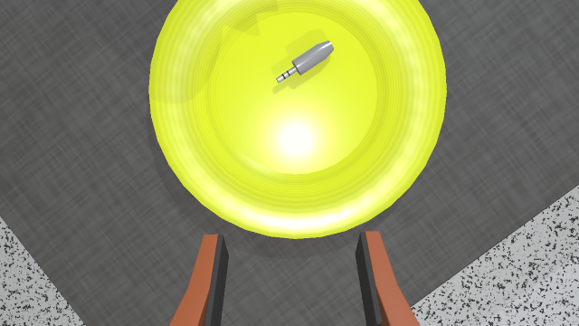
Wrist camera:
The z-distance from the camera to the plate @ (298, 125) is 21 centimeters.
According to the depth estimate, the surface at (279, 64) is 21 centimeters from the camera.
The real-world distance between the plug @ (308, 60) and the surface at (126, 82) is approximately 12 centimeters.
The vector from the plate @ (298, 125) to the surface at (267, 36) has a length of 6 centimeters.
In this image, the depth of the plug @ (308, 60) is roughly 20 centimeters.
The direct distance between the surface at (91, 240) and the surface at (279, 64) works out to 17 centimeters.
